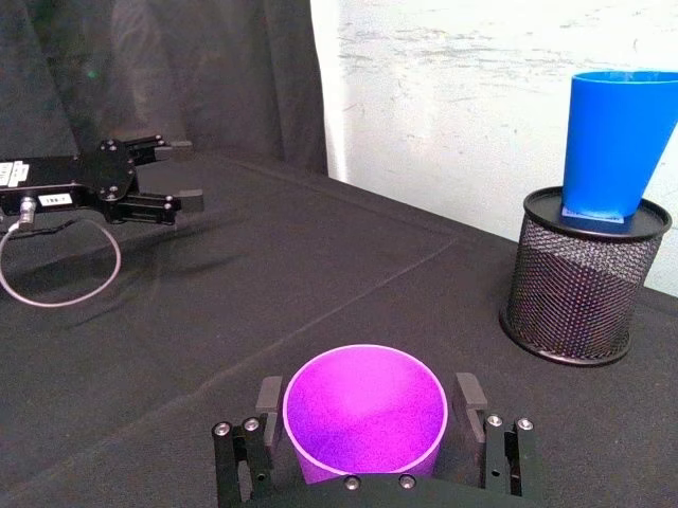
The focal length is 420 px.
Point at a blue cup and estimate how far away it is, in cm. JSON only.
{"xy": [622, 111], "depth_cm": 22.7}
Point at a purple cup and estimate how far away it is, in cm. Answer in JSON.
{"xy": [366, 406], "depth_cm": 17.4}
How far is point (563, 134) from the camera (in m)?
0.614
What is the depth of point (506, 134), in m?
0.685
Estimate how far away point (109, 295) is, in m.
0.386
